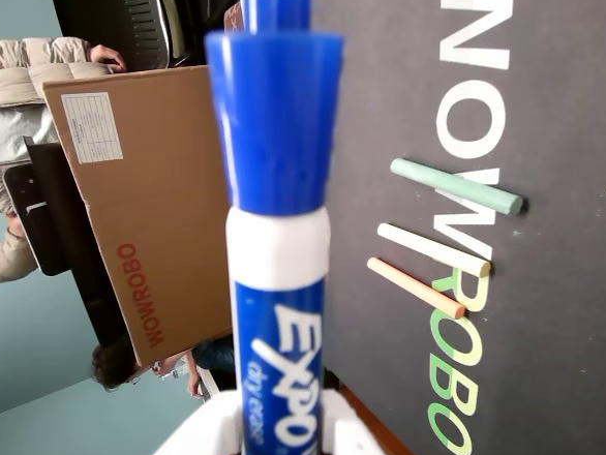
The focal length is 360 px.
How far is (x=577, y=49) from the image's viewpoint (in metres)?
0.14

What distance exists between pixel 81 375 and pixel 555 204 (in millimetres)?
3112

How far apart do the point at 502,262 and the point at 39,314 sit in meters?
2.85

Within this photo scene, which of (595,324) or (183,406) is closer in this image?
(595,324)

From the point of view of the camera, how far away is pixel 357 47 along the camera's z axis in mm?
243

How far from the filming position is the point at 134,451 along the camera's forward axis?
214.3 cm

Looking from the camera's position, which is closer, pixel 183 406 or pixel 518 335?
pixel 518 335

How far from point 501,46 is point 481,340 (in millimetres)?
158

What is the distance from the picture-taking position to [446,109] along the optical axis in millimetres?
197

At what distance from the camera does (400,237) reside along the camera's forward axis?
0.24 metres

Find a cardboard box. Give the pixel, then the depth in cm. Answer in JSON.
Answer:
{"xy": [143, 214], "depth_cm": 46.6}

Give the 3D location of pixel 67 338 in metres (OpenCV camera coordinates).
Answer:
(-1.619, 0.766, 2.423)

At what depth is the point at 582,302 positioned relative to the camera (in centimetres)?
16.1

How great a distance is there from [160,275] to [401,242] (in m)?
0.37

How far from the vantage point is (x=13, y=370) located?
2.31m

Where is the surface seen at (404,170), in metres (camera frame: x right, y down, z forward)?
(0.062, -0.035, 0.223)

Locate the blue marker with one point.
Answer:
[275, 245]

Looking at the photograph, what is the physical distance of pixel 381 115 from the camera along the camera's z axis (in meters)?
0.24

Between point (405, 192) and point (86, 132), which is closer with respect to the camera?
point (405, 192)
